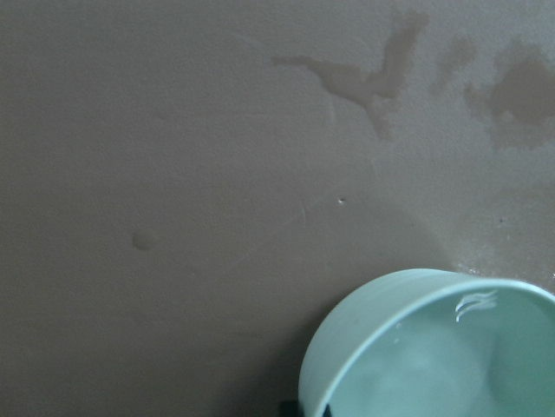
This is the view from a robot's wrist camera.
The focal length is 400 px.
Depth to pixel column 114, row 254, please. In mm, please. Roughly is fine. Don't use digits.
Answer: One hundred sixty millimetres
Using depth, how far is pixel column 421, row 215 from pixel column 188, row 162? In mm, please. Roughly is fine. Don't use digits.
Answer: One hundred one millimetres
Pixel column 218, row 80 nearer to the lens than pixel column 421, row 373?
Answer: Yes
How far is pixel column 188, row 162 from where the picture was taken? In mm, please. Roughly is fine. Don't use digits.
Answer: One hundred fifty-six millimetres
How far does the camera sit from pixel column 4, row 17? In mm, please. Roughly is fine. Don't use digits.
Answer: One hundred thirty-six millimetres
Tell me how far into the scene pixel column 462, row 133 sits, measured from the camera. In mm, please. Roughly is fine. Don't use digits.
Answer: One hundred sixty-nine millimetres
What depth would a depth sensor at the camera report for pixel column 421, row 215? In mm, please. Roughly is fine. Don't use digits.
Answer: One hundred seventy-five millimetres
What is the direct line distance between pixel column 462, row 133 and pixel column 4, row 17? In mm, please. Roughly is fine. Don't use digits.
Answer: One hundred seventy-seven millimetres
